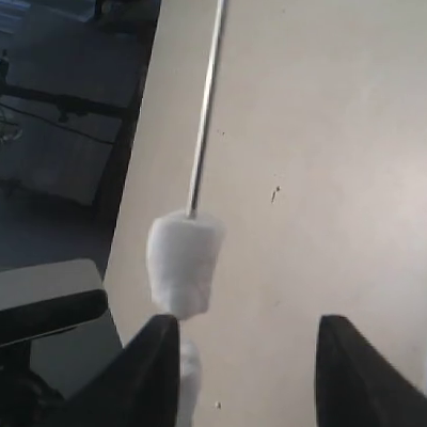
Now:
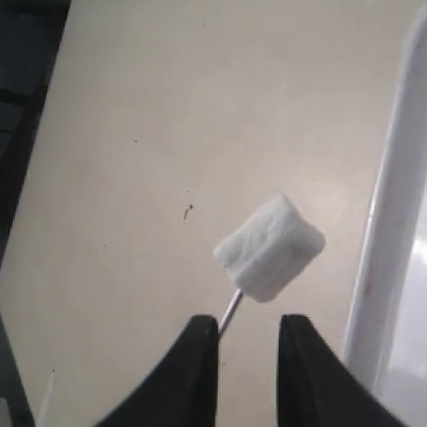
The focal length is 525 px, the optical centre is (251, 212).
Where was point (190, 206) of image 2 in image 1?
[277, 188]
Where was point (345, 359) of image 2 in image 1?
out of view
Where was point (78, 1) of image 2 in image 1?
[165, 10]
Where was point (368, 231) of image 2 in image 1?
out of view
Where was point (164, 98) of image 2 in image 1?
[248, 89]
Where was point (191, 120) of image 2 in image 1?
[275, 106]
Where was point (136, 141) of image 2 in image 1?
[223, 133]
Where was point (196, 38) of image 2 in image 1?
[277, 26]
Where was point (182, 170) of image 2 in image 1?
[267, 155]
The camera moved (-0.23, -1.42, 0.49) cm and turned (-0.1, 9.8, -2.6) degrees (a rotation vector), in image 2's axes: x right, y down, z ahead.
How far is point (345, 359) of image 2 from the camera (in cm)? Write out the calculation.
Same point in image 1: out of view, so can't triangulate
Depth ≈ 22.8 cm
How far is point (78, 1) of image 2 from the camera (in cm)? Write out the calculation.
Same point in image 1: (165, 10)
Lens distortion: small
Corrected for the turn = (165, 10) rotated by (0.1, -9.8, 2.6) degrees = (79, -6)
Shift in y = -6 − 1 = -7 px, too small to triangulate
Depth ≈ 80.2 cm
